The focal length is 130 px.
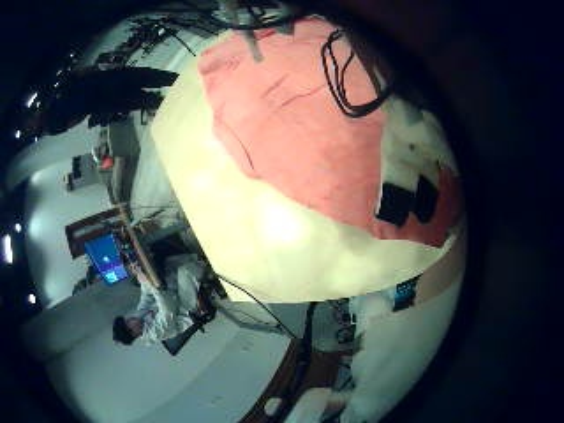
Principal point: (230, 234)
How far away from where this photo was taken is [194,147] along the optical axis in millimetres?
303

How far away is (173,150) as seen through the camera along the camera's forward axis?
0.356 metres

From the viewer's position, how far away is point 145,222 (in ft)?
7.463

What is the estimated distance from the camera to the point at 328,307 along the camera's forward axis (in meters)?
0.386

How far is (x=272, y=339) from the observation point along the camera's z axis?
133.0cm

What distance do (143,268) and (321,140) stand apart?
1.265 metres

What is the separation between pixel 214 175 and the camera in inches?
11.85

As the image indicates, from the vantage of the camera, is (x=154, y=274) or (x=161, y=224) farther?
(x=161, y=224)

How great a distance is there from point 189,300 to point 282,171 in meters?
1.224

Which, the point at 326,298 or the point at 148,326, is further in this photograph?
the point at 148,326

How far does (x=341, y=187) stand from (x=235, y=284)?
35.3 centimetres

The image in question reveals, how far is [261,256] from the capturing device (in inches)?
11.96

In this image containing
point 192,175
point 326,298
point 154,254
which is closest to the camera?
point 326,298

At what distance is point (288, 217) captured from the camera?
236 mm

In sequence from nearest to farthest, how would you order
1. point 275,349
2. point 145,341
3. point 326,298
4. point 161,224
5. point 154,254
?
point 326,298
point 145,341
point 275,349
point 154,254
point 161,224

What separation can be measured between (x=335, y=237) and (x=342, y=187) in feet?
0.290

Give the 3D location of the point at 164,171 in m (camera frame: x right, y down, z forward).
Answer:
(-0.954, -0.914, 1.683)

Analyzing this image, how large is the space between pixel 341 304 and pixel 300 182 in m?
0.437

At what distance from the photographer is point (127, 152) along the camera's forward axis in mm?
1788

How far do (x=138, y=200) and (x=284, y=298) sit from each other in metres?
3.552

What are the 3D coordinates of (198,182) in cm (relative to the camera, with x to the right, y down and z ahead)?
(-8.8, -14.3, 34.0)

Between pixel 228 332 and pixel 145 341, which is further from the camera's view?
pixel 228 332

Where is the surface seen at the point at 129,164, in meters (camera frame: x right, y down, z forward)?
(-2.159, -1.497, 2.166)
